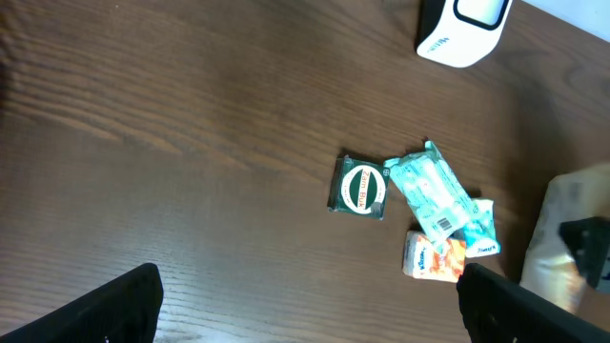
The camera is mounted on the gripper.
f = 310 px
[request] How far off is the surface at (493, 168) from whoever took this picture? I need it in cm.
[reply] Approx. 45.0 cm.
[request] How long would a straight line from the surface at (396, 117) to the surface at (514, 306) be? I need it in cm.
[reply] Approx. 35.8 cm.
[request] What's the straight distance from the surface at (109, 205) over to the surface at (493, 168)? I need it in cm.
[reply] Approx. 49.2 cm.
